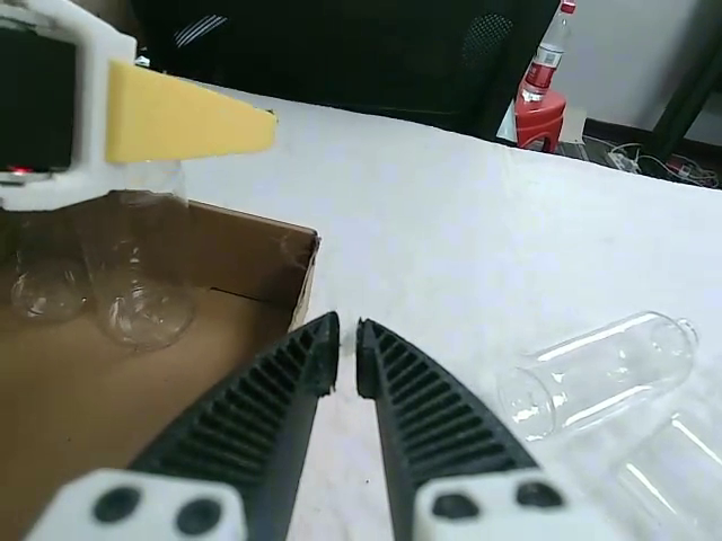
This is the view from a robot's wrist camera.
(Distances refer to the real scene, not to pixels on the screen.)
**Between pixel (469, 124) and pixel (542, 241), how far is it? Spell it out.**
Twenty-nine centimetres.

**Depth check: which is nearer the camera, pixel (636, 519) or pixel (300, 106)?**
Pixel (636, 519).

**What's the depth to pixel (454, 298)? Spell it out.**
Thirty-one centimetres.

